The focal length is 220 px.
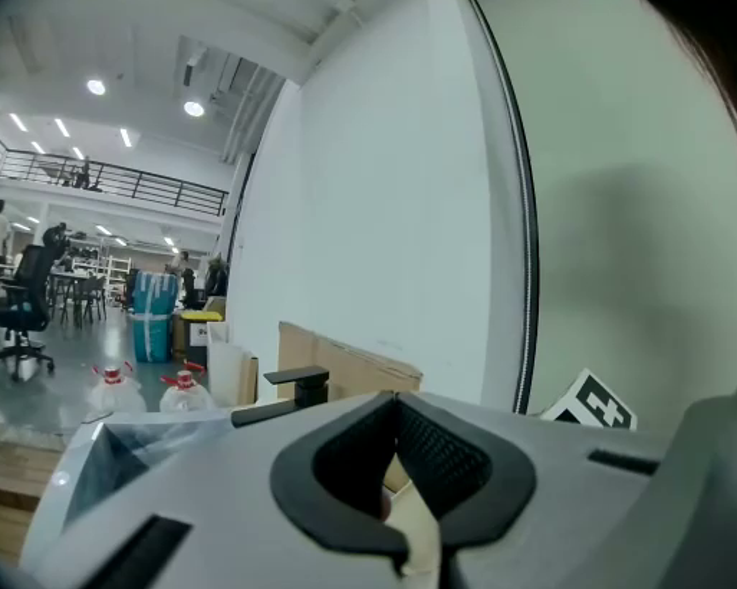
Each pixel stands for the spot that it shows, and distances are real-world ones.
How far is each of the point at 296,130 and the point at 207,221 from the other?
19.727ft

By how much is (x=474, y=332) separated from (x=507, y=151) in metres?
0.384

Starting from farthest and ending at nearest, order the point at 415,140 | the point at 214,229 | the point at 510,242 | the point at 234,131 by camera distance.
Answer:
the point at 214,229 → the point at 234,131 → the point at 415,140 → the point at 510,242

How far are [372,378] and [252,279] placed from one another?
1219 mm

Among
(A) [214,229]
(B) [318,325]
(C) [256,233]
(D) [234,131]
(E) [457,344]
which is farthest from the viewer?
(A) [214,229]

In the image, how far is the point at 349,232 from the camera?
51.0 cm

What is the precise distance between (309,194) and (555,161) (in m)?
0.763

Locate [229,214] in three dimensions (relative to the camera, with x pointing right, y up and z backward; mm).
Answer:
(-3748, 2074, -5152)

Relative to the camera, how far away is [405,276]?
35.2 centimetres

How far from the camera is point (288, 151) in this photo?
1.125 meters

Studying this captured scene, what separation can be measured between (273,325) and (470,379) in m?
0.833

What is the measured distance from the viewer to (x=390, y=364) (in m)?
0.336

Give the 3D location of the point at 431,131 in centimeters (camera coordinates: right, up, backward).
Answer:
(10.6, 29.4, -32.0)

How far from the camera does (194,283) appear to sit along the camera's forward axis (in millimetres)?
4597

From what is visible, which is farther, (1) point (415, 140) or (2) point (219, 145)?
(2) point (219, 145)

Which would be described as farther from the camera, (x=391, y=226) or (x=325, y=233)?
(x=325, y=233)

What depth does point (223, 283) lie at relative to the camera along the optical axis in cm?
406.3

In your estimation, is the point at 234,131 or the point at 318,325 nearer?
the point at 318,325

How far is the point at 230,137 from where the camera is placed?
461.5cm

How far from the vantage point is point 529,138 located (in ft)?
1.193

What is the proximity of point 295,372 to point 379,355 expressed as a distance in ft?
0.482

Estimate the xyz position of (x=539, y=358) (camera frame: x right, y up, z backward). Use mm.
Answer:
(338, -133, -347)

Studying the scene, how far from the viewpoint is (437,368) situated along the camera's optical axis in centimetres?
27.8
